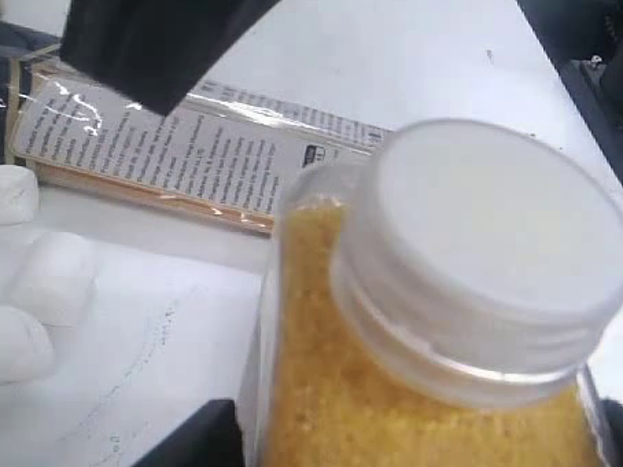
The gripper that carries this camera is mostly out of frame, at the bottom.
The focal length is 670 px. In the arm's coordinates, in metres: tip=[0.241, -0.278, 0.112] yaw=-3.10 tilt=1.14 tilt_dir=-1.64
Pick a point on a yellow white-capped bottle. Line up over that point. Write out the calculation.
Yellow white-capped bottle: pixel (434, 423)
Spot straight below the gripper: (414, 447)
Gap right in the image ≈ -0.005 m, ignoring height (the point only appears right of the landing spot because of the viewpoint)
Gap up in the image ≈ -0.013 m, ignoring height (the point only appears above the landing spot because of the viewpoint)
Image right, in the arm's axes = (cos(yaw), sin(yaw)) = (cos(-3.10), sin(-3.10)) = (-0.999, -0.042)
Image up, in the arm's axes = (-sin(yaw), cos(yaw)) = (0.042, -0.999)
Move = gap right · image right + gap up · image up = -0.005 · (-0.999, -0.042) + (-0.013) · (0.042, -0.999) = (0.004, 0.013) m
New position = tip + move = (0.241, -0.278) + (0.004, 0.013) = (0.245, -0.265) m
Length of the move = √(0.004² + 0.013²) = 0.014 m
Lined up already (within 0.02 m)? 0.014 < 0.02, so yes
